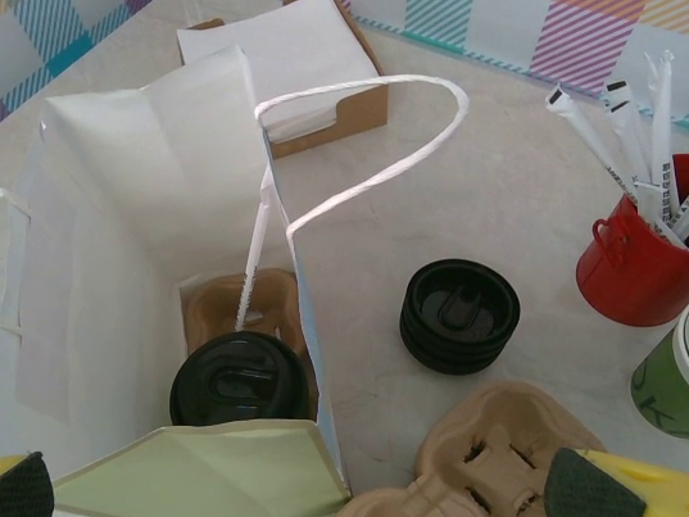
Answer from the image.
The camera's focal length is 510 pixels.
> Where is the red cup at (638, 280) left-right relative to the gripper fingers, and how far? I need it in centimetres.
Right 27.0cm.
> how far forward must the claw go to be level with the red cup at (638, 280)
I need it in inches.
11.3in.
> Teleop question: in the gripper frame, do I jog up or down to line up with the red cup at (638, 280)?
Down.
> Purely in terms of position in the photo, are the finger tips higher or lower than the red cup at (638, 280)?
Lower.
